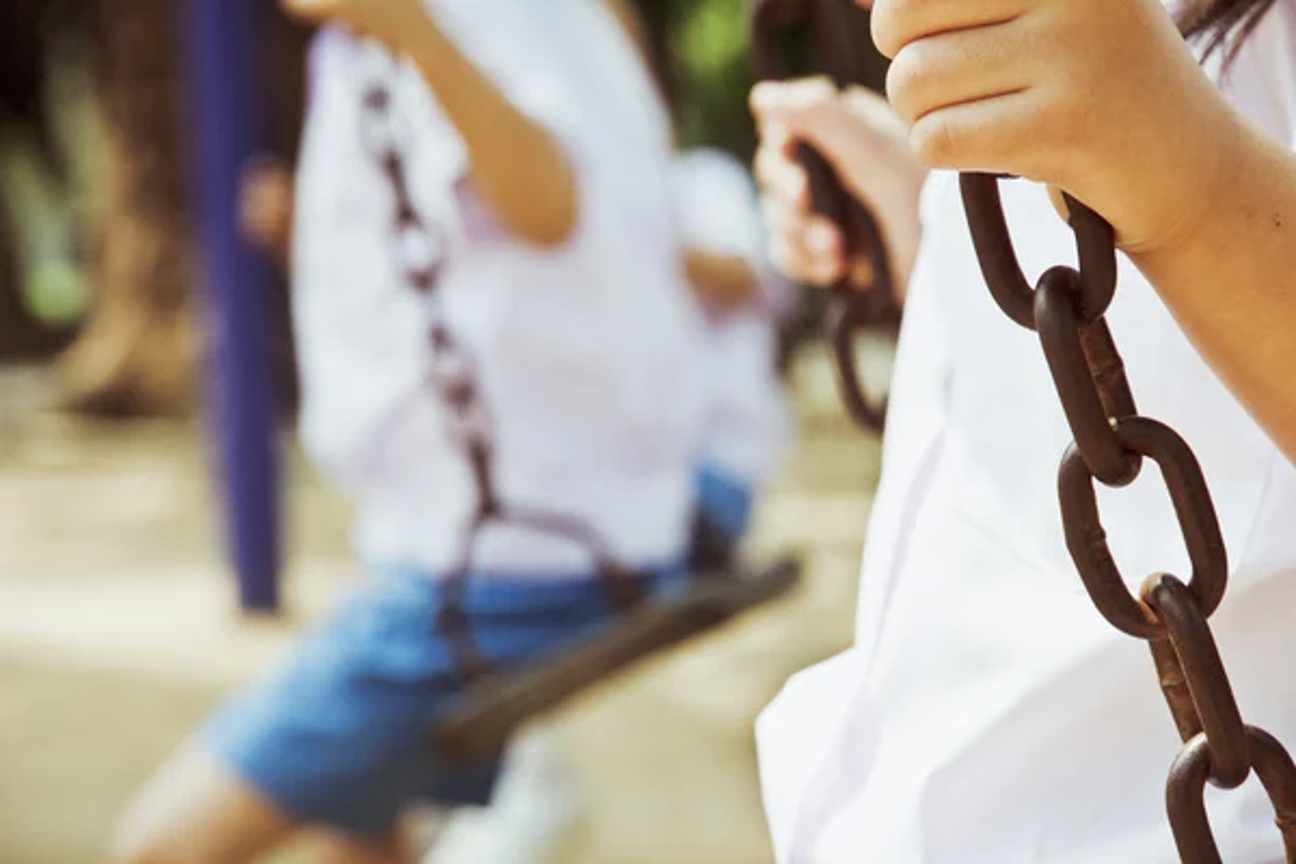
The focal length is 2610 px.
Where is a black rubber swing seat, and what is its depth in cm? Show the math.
Location: (599, 657)
Endpoints: (435, 744), (798, 562)
Size in the image = √((798 - 435)² + (744 - 562)²) = 406 px
Actual size ≈ 31.0 cm
Distance from the camera = focal length × actual size / size in the image = 2610 × 31.0 / 406 = 199.3 cm
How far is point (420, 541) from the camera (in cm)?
210.7
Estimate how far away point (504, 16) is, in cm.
214.3
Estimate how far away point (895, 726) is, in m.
1.297
